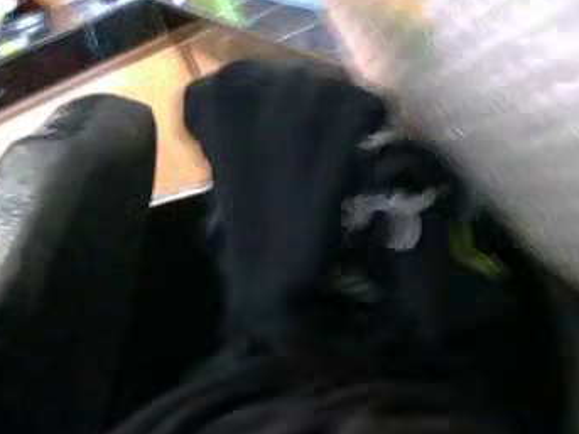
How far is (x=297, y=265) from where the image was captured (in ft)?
0.750

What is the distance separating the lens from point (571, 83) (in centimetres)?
14.1

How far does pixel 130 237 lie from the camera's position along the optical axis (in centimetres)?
8.3

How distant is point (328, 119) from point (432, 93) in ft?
0.119

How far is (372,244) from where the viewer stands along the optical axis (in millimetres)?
224

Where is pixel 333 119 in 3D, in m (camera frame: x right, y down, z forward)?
(0.015, -0.034, 0.227)

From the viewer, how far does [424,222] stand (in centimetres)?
22.0

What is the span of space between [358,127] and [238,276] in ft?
0.223

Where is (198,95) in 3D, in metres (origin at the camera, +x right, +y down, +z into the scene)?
(-0.037, -0.050, 0.270)

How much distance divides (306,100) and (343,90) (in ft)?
0.045

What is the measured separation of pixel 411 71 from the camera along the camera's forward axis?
0.222 metres

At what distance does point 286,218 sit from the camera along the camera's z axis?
23.3 cm

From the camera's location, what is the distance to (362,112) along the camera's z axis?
0.225 meters

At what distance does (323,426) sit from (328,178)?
3.32 inches

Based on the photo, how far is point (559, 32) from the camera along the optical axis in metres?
0.135

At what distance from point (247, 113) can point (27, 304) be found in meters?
0.192

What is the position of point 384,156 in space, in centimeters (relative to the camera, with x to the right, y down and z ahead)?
(3.1, -2.1, 22.3)
